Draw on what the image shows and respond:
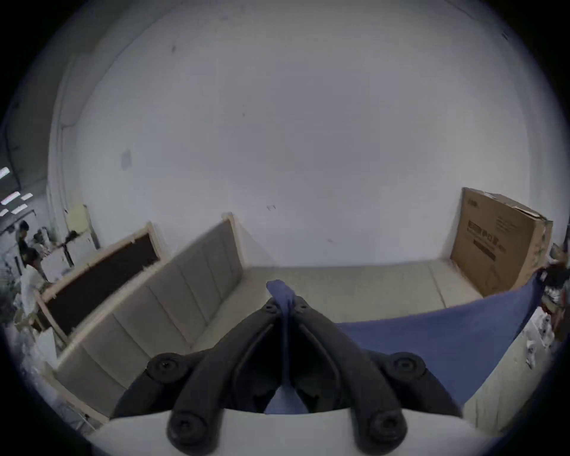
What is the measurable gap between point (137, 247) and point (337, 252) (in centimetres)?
156.7

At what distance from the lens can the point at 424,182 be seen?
72.8 cm

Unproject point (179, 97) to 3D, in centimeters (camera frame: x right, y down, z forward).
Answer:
(-73.7, -91.3, 78.3)

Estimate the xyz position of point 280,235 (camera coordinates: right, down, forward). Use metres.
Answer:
(-0.031, 0.041, 1.017)

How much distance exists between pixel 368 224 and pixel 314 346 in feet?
3.105

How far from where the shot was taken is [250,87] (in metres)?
0.718

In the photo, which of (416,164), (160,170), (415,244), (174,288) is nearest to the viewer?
(174,288)

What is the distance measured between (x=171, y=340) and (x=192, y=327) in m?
0.122

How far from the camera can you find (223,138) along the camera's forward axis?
0.859 meters

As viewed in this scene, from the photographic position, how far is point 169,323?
45.9 centimetres

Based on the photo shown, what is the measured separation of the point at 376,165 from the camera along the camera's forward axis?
767 millimetres

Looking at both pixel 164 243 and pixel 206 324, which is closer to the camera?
pixel 206 324

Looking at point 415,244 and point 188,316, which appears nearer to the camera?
point 188,316

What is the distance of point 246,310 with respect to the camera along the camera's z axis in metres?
0.750

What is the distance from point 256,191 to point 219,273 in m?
0.502

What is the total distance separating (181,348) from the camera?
1.541 feet

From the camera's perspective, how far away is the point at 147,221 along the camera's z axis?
1.227 metres

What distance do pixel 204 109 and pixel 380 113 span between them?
1.019 meters

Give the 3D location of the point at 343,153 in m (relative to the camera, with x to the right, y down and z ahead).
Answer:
(0.302, -0.386, 0.782)

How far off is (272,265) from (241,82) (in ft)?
3.830

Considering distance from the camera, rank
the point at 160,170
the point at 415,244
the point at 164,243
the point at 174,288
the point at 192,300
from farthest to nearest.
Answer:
the point at 164,243
the point at 160,170
the point at 415,244
the point at 192,300
the point at 174,288

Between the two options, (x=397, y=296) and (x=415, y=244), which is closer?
(x=397, y=296)

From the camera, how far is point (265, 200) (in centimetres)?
95.3
